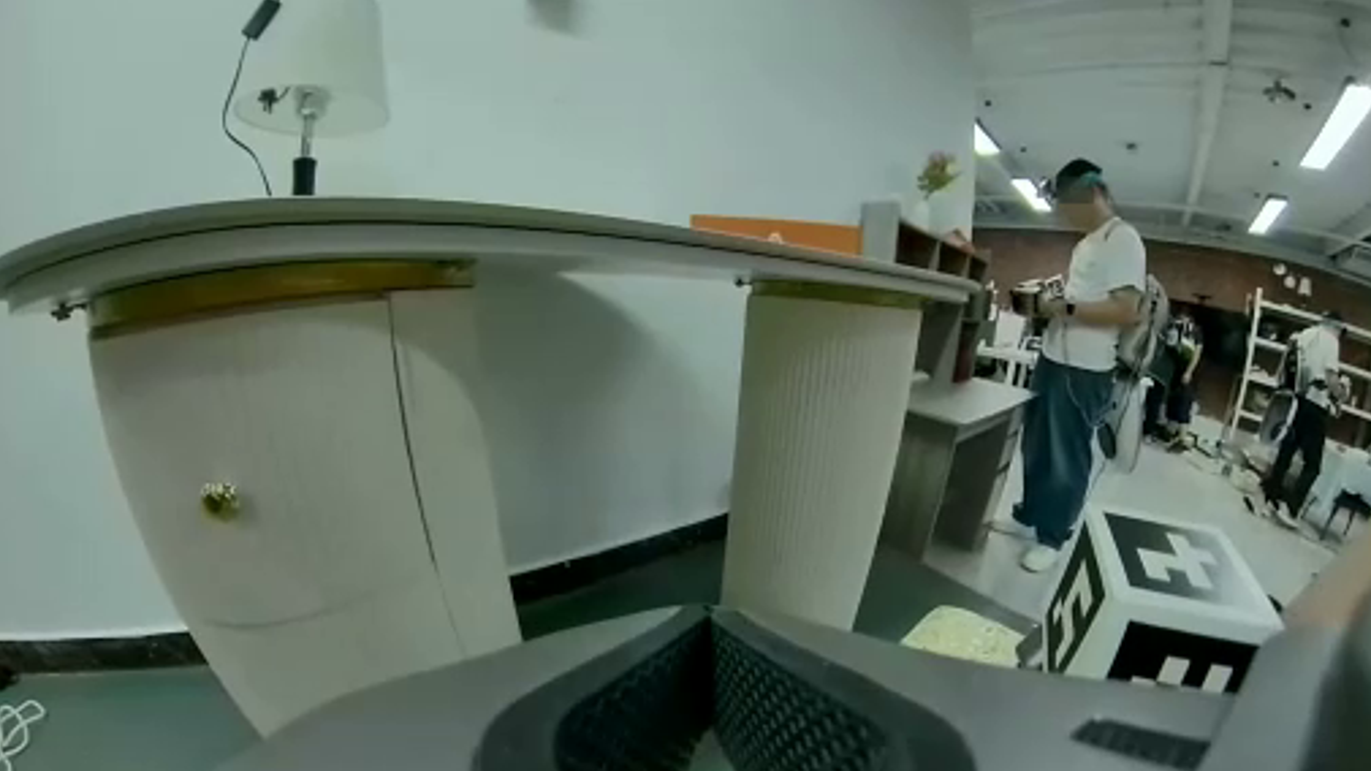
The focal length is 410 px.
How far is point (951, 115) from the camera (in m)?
1.384
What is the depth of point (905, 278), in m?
0.464
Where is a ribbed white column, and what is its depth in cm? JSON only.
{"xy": [823, 365], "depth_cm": 54.8}
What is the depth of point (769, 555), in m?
0.660
